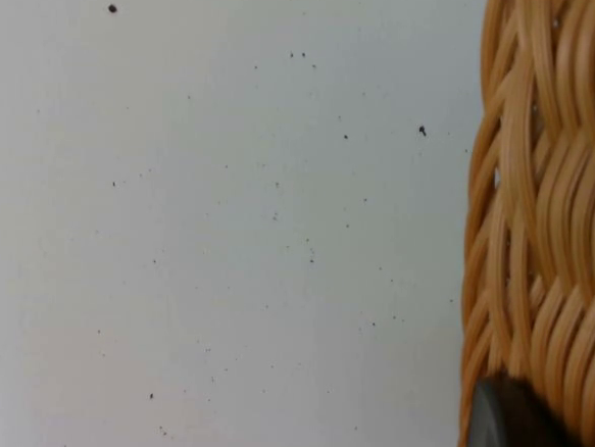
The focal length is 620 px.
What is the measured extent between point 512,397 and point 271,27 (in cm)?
15.0

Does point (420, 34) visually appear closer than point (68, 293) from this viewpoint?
No

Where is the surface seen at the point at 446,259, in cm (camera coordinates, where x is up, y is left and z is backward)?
(-1.4, -5.9, -24.7)

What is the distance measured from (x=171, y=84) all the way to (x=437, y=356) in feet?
0.477

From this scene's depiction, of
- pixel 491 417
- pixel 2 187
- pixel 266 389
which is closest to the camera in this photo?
pixel 491 417

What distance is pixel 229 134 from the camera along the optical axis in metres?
0.209

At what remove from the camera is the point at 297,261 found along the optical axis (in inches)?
8.80

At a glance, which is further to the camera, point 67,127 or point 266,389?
point 266,389

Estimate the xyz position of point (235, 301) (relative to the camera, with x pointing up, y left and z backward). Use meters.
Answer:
(-0.027, 0.022, -0.216)

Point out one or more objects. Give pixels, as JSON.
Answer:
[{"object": "weave", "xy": [554, 239]}]

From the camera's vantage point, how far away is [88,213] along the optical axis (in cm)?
19.5

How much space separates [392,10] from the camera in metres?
0.225

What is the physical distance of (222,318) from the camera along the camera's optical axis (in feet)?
0.706

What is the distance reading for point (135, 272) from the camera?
202mm

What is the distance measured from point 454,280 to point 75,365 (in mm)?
144

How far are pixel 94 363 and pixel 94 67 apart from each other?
0.092m

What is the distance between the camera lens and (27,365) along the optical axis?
0.193 m

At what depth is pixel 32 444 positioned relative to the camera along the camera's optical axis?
19.6 centimetres
